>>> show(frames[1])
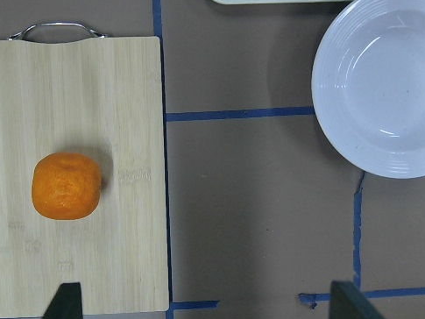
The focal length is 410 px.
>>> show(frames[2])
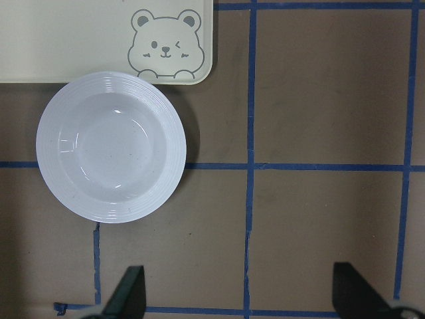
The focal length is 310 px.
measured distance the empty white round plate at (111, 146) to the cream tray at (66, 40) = 6.9 inches
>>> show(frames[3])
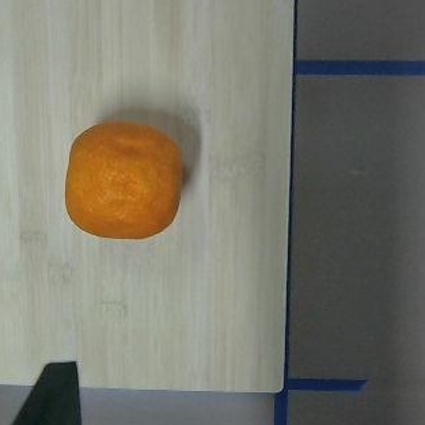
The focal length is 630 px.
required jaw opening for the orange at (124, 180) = 2.6 inches
